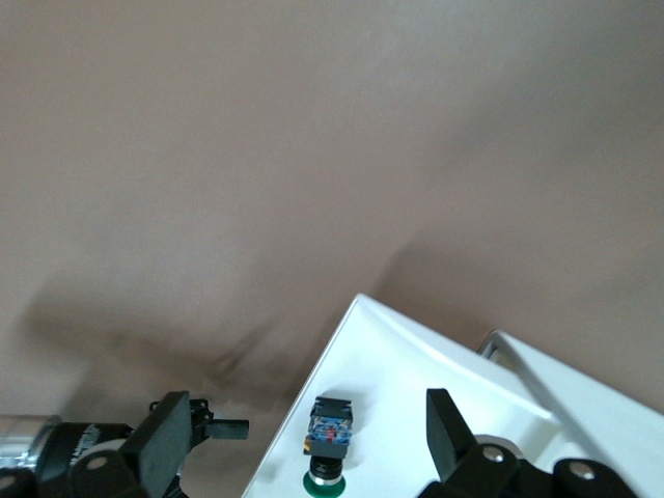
* **jaw alignment to the button located at <330, 441>:** 0.3in right / 4.7in down
